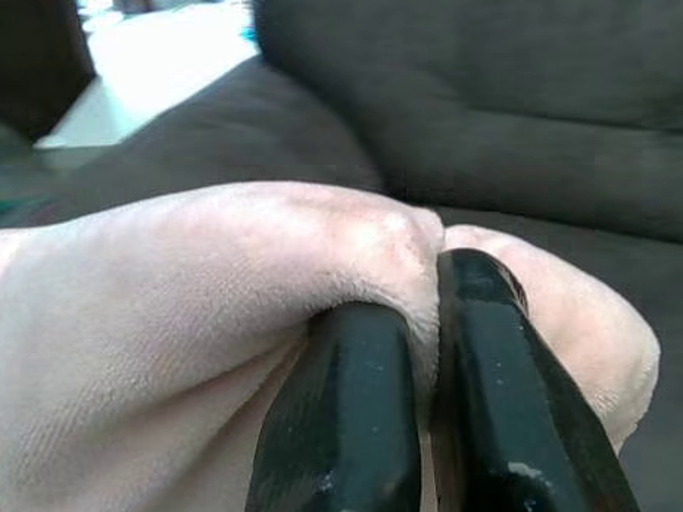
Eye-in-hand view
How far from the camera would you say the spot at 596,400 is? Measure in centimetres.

approximately 9.6 cm

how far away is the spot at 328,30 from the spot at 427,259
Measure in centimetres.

approximately 68.9 cm

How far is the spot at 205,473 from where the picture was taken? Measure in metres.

approximately 0.092 m

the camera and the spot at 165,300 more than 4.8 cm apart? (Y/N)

Y

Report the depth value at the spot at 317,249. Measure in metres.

approximately 0.078 m

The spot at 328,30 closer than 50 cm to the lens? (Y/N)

N

